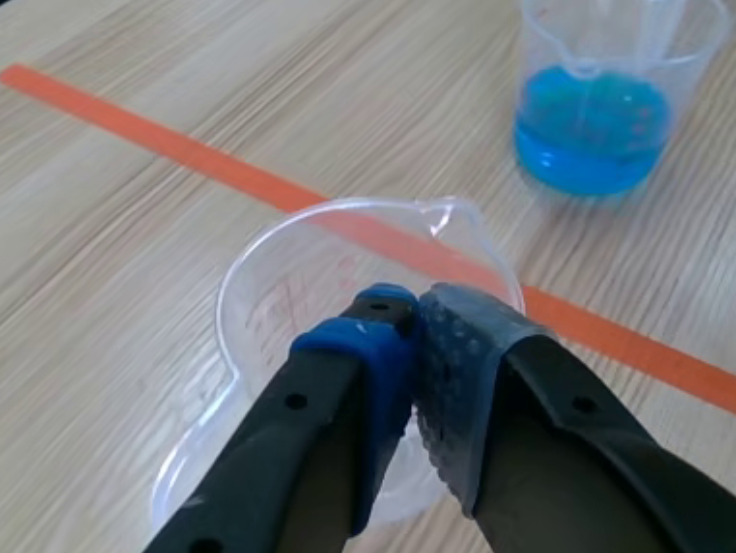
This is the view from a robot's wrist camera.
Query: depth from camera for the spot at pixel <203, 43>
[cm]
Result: Roughly 50.2 cm
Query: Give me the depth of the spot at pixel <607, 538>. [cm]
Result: Roughly 7.2 cm
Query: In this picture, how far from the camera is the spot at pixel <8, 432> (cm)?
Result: Roughly 29.8 cm
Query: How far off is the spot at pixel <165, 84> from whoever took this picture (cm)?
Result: Roughly 46.8 cm
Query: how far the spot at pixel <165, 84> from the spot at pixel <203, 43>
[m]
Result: Roughly 0.051 m
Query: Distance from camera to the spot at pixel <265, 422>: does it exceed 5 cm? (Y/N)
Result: Y
